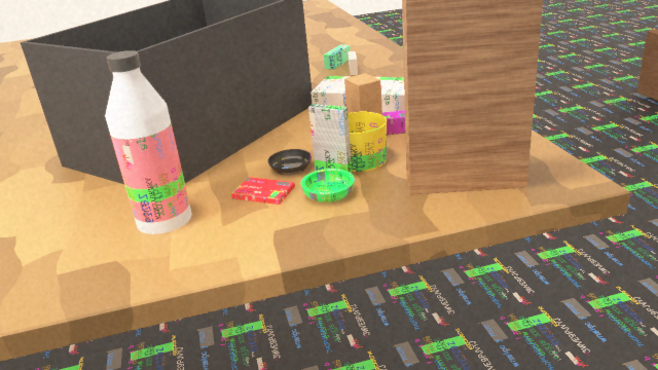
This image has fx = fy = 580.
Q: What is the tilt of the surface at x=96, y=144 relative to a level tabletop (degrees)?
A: 90
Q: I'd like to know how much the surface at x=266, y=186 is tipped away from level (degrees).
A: 0
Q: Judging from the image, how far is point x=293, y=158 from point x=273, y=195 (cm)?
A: 10.6
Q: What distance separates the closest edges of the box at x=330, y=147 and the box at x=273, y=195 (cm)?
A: 4.0
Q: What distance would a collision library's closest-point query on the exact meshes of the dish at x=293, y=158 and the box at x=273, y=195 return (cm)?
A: 2.0
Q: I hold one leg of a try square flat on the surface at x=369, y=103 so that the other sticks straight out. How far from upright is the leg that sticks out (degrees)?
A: 90
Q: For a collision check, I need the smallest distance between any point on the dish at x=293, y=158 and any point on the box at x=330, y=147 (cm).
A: 1.1
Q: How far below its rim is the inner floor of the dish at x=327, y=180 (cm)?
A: 1.3
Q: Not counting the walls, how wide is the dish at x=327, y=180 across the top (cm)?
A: 5.3
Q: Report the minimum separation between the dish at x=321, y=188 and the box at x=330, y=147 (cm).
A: 0.9
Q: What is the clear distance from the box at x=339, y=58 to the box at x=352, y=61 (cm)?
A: 2.2
